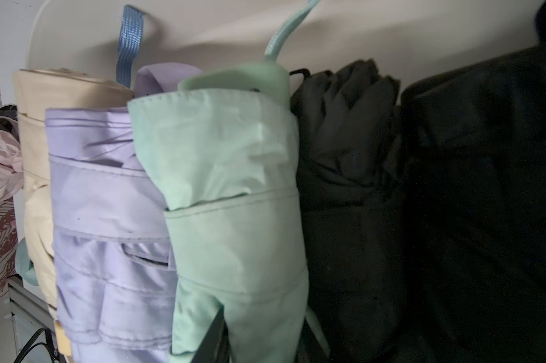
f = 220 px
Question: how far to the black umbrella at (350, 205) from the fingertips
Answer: 6.0 cm away.

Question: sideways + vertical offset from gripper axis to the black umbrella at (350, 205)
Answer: It's 3.4 cm to the right and 4.8 cm up.

